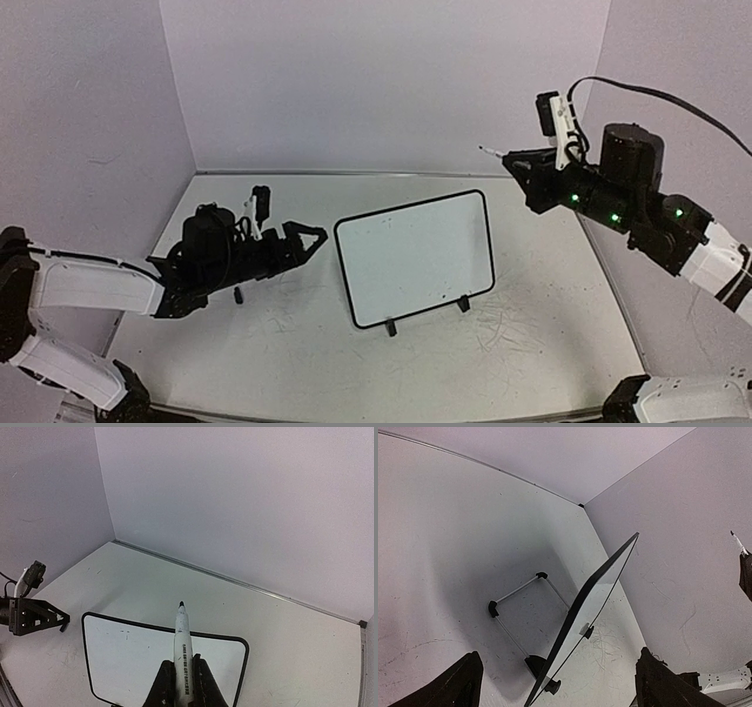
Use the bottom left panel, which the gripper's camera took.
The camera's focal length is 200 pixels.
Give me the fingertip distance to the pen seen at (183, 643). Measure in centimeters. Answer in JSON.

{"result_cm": 1.4}

